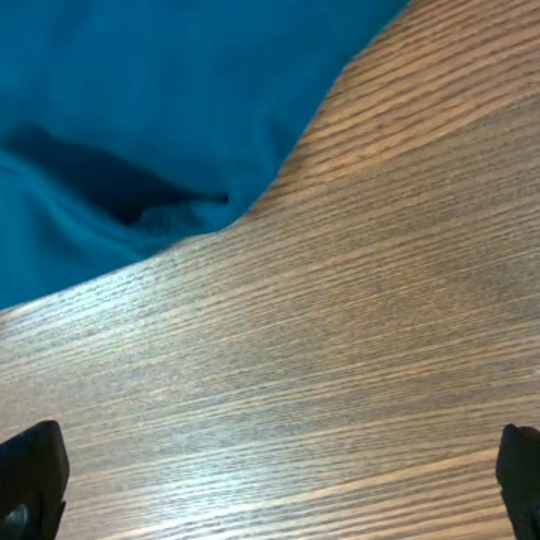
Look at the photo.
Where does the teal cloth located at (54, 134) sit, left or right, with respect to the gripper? Left.
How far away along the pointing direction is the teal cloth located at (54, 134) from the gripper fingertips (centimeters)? Roughly 13.3 cm.
